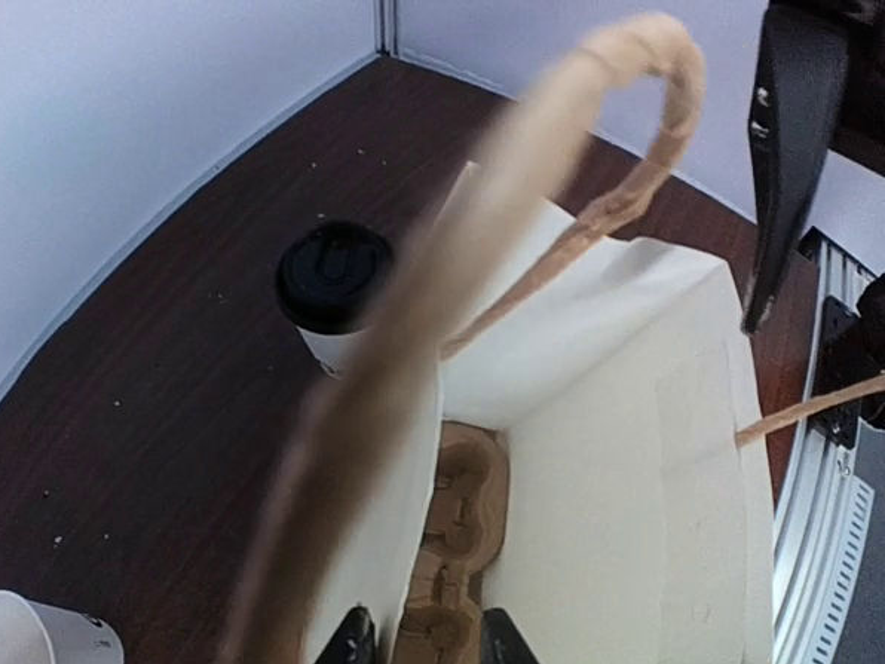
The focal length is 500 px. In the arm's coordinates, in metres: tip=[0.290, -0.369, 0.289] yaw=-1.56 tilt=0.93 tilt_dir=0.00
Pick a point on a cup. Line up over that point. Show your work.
Cup: pixel (34, 657)
Where the gripper would land: (419, 624)
Gap right in the picture ≈ -0.242 m
Gap up in the picture ≈ -0.056 m
Picture right, in the arm's axes = (cos(yaw), sin(yaw)) = (cos(-1.56), sin(-1.56)) = (0.011, -1.000)
Picture up, in the arm's axes = (-sin(yaw), cos(yaw)) = (1.000, 0.011)
Move = gap right · picture right + gap up · picture up = -0.242 · (0.011, -1.000) + (-0.056) · (1.000, 0.011) = (-0.059, 0.241) m
Goal = tip + move = (0.290, -0.369) + (-0.059, 0.241) = (0.231, -0.128) m
Length of the move = √((-0.059)² + 0.241²) = 0.248 m
Lined up already (within 0.02 m)? 0.248 ≥ 0.02, so no
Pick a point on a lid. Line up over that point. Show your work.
Lid: pixel (331, 271)
Where the gripper would land: (419, 624)
Gap right in the picture ≈ -0.063 m
Gap up in the picture ≈ 0.216 m
Picture right, in the arm's axes = (cos(yaw), sin(yaw)) = (cos(-1.56), sin(-1.56)) = (0.011, -1.000)
Picture up, in the arm's axes = (-sin(yaw), cos(yaw)) = (1.000, 0.011)
Move = gap right · picture right + gap up · picture up = -0.063 · (0.011, -1.000) + 0.216 · (1.000, 0.011) = (0.215, 0.065) m
Goal = tip + move = (0.290, -0.369) + (0.215, 0.065) = (0.505, -0.304) m
Length of the move = √(0.215² + 0.065²) = 0.225 m
Lined up already (within 0.02 m)? 0.225 ≥ 0.02, so no
